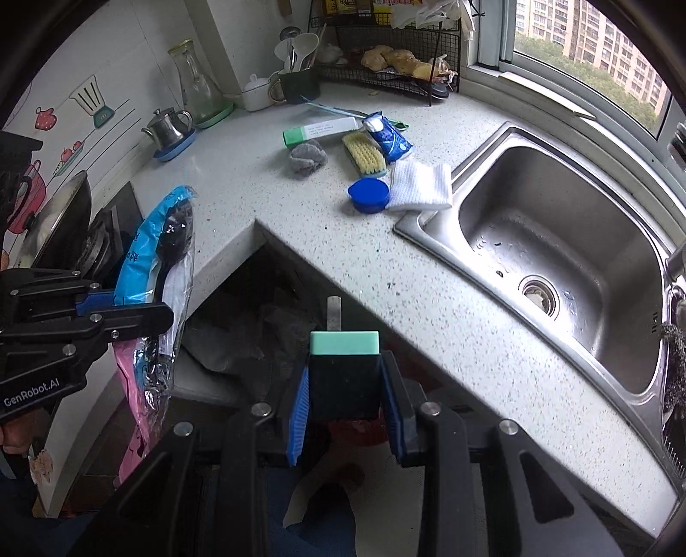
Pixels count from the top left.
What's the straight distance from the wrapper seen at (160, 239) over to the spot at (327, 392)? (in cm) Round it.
Close to 11 centimetres.
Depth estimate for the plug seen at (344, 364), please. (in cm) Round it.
Somewhere near 10 centimetres.
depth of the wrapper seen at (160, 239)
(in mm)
Roughly 112 millimetres.
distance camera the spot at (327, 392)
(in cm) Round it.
10 centimetres.
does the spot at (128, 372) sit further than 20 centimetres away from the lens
no
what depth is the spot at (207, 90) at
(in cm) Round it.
I'd say 44 centimetres.
